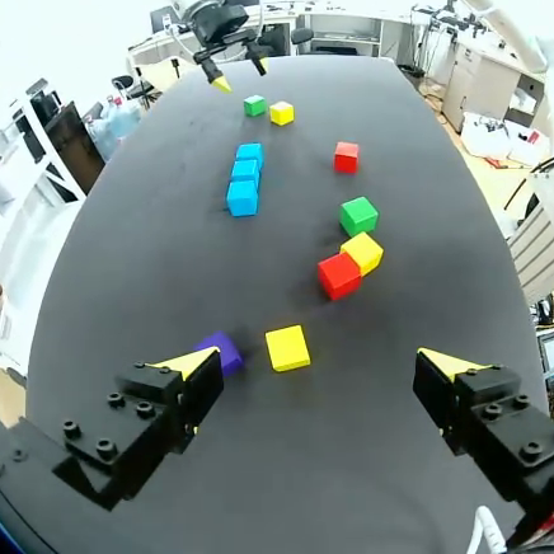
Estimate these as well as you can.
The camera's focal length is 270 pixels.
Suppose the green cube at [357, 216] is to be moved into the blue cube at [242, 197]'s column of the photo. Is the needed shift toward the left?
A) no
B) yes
B
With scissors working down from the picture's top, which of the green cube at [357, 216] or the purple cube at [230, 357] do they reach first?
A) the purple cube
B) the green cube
B
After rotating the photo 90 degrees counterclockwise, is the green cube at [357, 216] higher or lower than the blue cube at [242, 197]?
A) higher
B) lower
A
